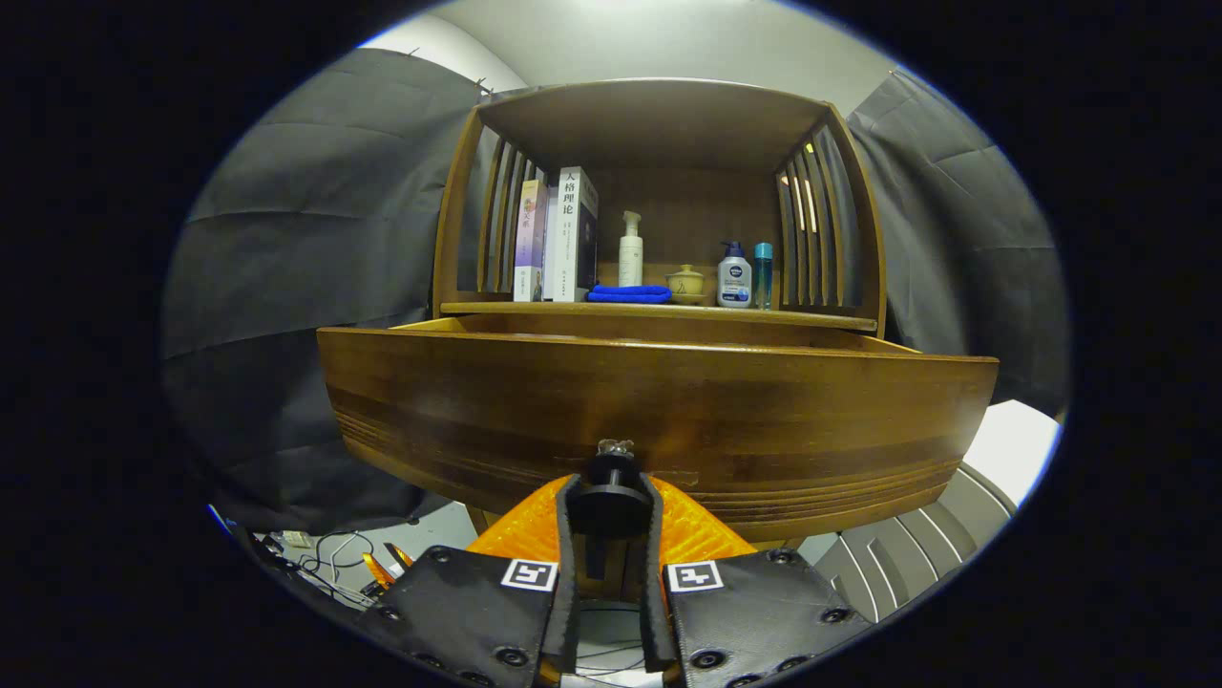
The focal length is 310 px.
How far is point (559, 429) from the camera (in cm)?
15.6
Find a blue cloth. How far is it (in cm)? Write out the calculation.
Pixel: (604, 294)
Opposite edges: (587, 294), (670, 294)
Size in pixels = 670 − 587 = 83 px
Real size ≈ 13.5 cm
Distance = focal length × real size ÷ size in pixels = 310 × 13.5 ÷ 83 = 50.4 cm
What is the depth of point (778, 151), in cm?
42.3
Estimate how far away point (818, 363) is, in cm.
12.8
